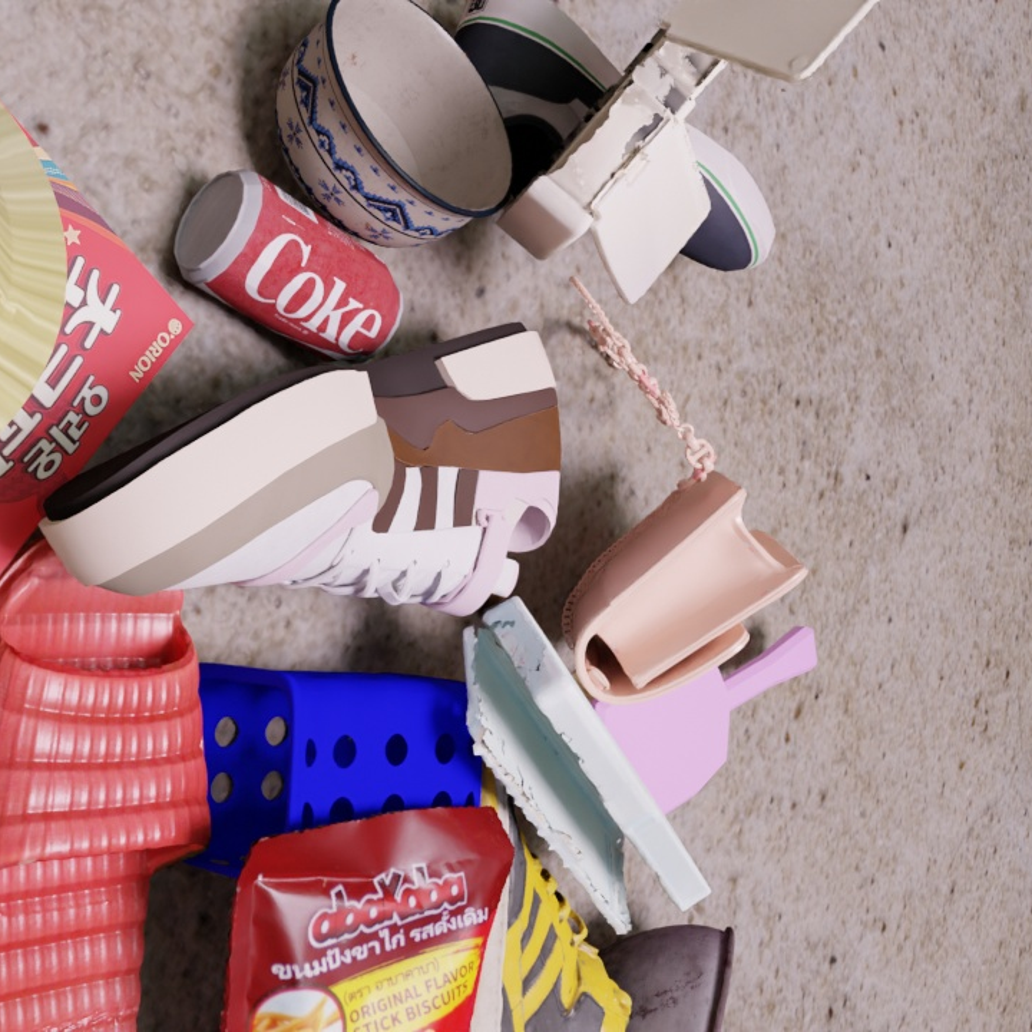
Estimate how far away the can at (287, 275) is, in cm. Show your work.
Edges: (187, 204), (390, 339)
Real size ≈ 10.7 cm
Size in pixels = √((390 - 187)² + (339 - 204)²) = 244 px
Focal length ≈ 1320 px
Distance = focal length · real size / size in pixels = 1320 · 10.7 / 244 = 57.9 cm
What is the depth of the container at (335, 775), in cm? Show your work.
Edges: (206, 769), (485, 769)
Real size ≈ 12.2 cm
Size in pixels = 485 - 206 = 279 px
Distance = focal length · real size / size in pixels = 1320 · 12.2 / 279 = 57.7 cm
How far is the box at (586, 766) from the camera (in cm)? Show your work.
Edges: (484, 613), (684, 911)
Real size ≈ 16.9 cm
Size in pixels = √((684 - 484)² + (911 - 613)²) = 359 px
Distance = focal length · real size / size in pixels = 1320 · 16.9 / 359 = 62.1 cm
